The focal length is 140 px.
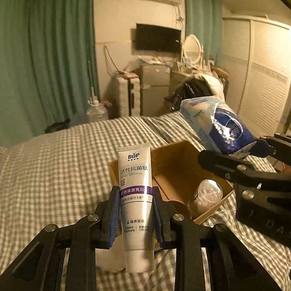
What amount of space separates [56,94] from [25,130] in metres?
0.871

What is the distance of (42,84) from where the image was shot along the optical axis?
1526 millimetres

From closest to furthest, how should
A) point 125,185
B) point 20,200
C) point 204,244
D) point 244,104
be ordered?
1. point 204,244
2. point 125,185
3. point 20,200
4. point 244,104

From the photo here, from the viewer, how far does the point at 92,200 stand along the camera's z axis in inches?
13.41

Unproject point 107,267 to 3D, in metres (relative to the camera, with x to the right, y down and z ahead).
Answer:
(-0.065, 0.224, 0.187)

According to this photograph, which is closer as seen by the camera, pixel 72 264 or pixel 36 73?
pixel 72 264

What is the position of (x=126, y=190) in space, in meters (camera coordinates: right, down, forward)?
(-0.014, 0.033, 0.101)

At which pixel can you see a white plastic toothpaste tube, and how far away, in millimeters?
[136, 204], 94 millimeters

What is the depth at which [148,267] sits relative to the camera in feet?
0.237

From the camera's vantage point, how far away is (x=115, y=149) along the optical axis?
1.563 ft

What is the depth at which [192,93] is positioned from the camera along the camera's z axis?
48.52 inches

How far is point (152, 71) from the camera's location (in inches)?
66.37

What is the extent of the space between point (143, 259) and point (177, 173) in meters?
0.353

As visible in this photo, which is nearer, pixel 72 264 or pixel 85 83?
pixel 72 264

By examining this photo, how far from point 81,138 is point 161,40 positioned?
6.650 feet

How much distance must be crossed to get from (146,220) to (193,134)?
528 mm

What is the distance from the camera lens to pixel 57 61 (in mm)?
1465

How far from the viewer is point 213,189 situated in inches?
11.01
